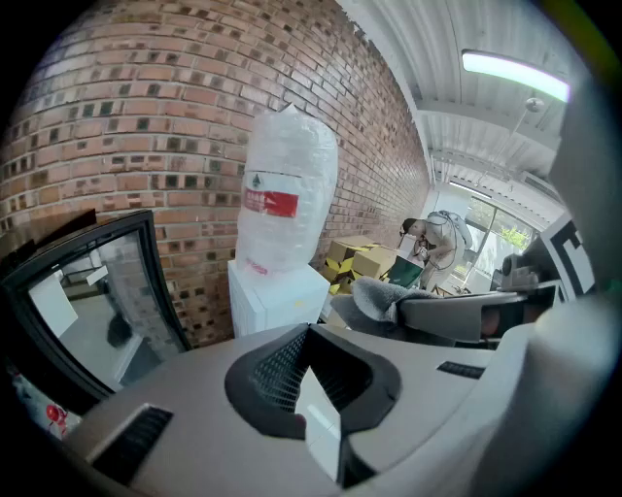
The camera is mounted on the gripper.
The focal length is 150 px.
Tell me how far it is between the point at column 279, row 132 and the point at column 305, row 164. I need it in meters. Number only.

0.10

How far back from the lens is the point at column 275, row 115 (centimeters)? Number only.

28

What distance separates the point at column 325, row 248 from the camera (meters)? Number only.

1.03

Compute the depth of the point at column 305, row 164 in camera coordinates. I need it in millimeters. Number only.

313

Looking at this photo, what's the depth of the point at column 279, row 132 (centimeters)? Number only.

28

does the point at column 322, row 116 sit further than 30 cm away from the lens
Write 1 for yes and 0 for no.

1

